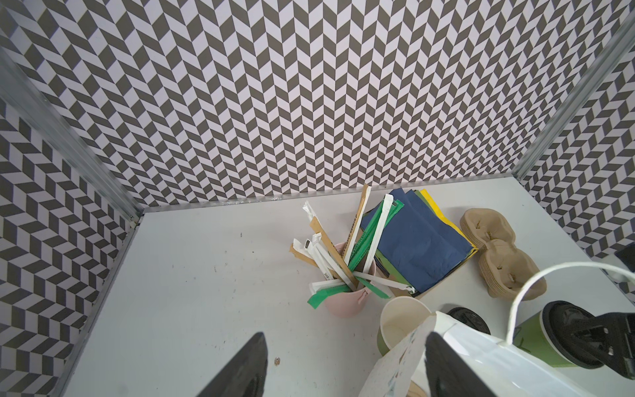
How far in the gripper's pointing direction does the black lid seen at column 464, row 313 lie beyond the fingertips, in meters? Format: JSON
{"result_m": 0.241}

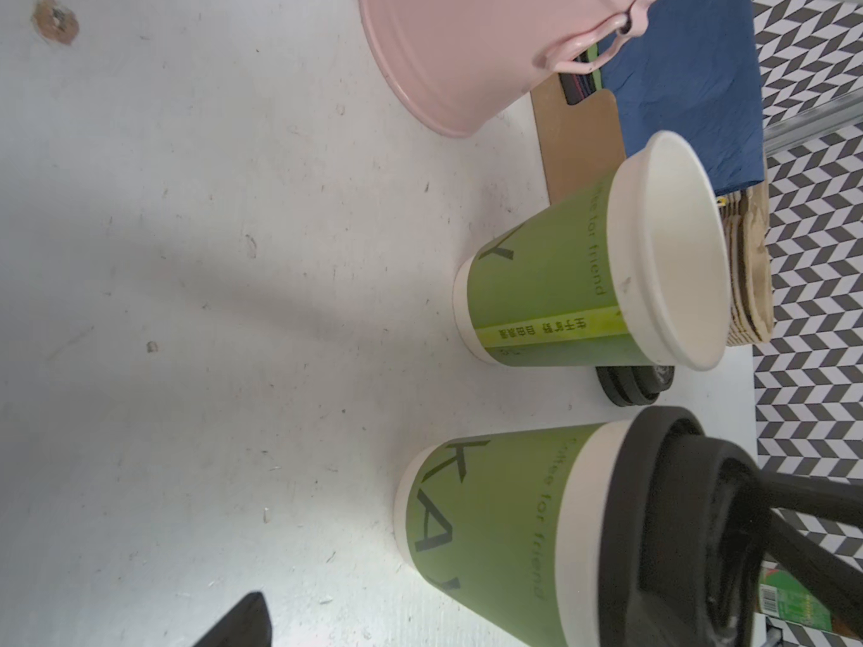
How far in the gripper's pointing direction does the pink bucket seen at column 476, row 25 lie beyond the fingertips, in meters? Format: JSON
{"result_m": 0.159}

